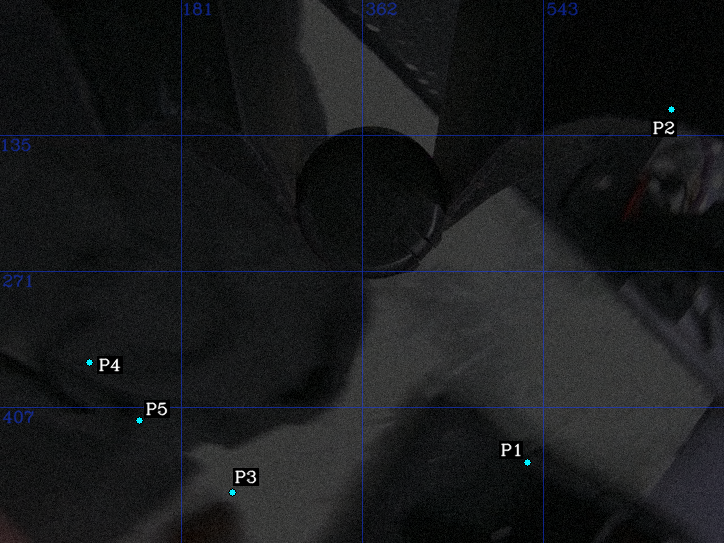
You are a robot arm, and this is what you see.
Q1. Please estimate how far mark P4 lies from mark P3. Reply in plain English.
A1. Approximately 16.8 cm.

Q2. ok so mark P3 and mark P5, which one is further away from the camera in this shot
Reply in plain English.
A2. That would be mark P3.

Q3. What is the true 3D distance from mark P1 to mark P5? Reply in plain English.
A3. Around 26.9 cm, point to point.

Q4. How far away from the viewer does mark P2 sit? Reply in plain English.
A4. Estimated at 4.3 cm.

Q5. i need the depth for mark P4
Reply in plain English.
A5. Roughly 24.9 cm.

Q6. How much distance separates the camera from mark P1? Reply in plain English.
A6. The camera is 32.7 cm from mark P1.

